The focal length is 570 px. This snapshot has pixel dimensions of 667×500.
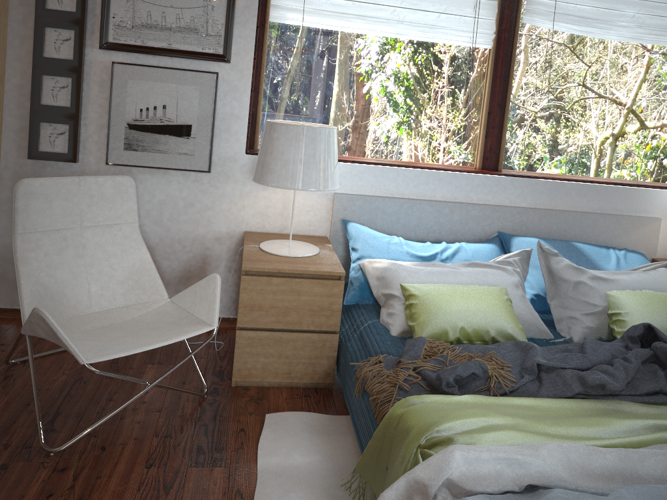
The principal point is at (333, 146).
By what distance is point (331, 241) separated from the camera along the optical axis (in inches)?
116

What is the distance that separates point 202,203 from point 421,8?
1.54m

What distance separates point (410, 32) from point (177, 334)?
6.23 ft

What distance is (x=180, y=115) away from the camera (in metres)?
2.79

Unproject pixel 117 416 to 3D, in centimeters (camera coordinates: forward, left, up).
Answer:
(206, 78, -98)

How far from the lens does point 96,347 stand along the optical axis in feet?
6.26

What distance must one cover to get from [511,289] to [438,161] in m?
0.90

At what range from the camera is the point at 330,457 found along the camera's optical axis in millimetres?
1923

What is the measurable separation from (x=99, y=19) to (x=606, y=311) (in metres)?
2.68

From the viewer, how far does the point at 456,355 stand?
6.54 feet

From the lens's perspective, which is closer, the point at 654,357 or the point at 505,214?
the point at 654,357

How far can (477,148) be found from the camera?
3.20 meters

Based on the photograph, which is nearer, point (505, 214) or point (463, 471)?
point (463, 471)

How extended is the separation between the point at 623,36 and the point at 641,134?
0.59 metres

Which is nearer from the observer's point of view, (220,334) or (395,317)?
(395,317)

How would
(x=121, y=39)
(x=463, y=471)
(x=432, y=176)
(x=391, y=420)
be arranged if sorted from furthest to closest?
(x=432, y=176) > (x=121, y=39) > (x=391, y=420) > (x=463, y=471)

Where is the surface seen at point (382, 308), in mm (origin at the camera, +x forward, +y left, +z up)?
(2483, -215, -705)

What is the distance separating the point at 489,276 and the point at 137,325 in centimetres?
149

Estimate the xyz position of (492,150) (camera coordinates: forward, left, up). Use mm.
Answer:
(3209, -896, -18)

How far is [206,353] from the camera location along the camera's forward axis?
2.63 m

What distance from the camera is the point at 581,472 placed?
1.42 m

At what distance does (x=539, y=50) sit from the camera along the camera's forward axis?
3203 millimetres

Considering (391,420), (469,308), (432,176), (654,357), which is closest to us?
(391,420)
